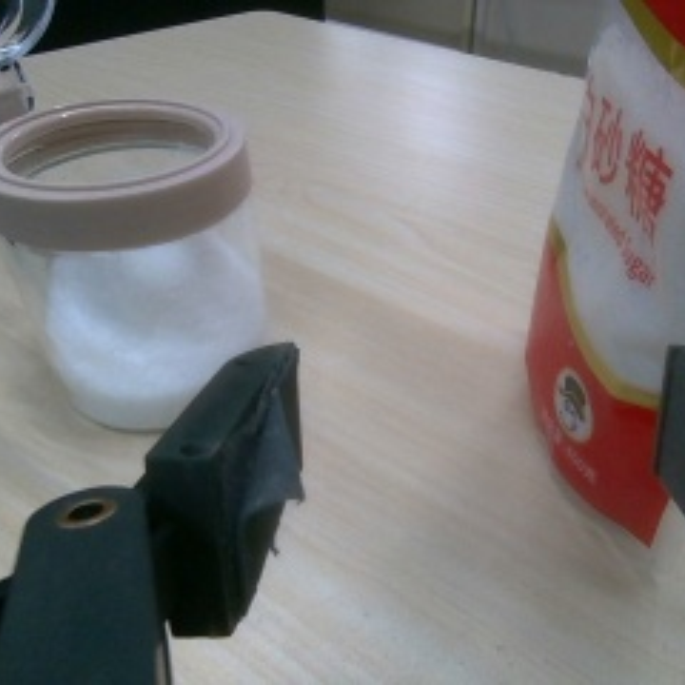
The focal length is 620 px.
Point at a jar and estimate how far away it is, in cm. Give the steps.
Pixel: (124, 269)
Endpoints: (33, 298), (246, 200)
Size in pixels = √((246 - 33)² + (298 - 200)²) = 234 px
True size ≈ 7.2 cm
Depth = focal length × true size / size in pixels = 620 × 7.2 / 234 = 19.1 cm
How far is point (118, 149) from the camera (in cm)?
21.3
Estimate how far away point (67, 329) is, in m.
0.198
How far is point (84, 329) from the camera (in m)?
0.196
